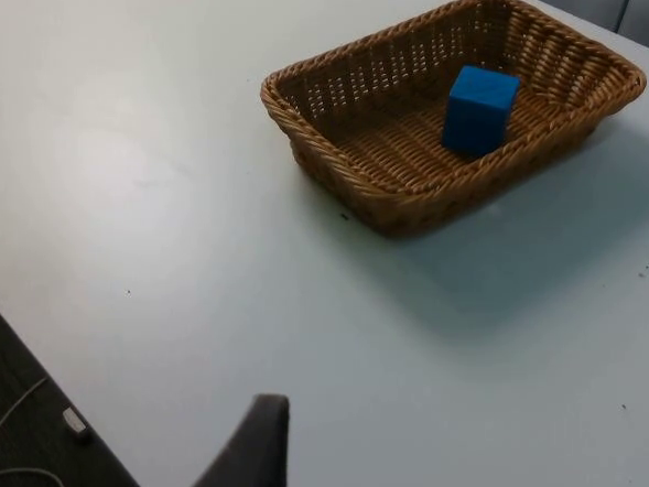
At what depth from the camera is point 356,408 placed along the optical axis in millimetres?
412

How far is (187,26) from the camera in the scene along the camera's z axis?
2.366 ft

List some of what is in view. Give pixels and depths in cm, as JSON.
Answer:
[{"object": "dark floor", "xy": [20, 410], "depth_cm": 123.4}, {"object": "basket", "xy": [330, 148], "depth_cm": 48.3}, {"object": "cube", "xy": [479, 109], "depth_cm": 52.7}]

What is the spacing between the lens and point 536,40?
0.62 meters

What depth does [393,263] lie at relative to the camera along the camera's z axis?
1.628ft

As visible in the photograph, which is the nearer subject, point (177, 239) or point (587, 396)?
point (587, 396)

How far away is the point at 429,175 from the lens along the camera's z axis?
54.5cm

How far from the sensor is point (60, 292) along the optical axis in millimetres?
469

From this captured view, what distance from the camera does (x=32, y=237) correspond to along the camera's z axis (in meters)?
0.51

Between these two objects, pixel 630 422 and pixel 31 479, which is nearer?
pixel 630 422

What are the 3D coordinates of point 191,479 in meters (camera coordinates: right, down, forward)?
(-0.075, 0.134, 0.377)

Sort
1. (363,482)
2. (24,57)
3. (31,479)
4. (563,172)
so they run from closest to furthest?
(363,482)
(563,172)
(24,57)
(31,479)

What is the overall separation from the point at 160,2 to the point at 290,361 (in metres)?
0.50

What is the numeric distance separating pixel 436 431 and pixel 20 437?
1.03m

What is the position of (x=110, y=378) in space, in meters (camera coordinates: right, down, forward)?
(-0.135, 0.085, 0.422)

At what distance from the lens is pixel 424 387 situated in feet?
1.39

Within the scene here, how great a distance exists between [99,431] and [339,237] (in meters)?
0.22

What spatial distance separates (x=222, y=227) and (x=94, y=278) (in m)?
0.10
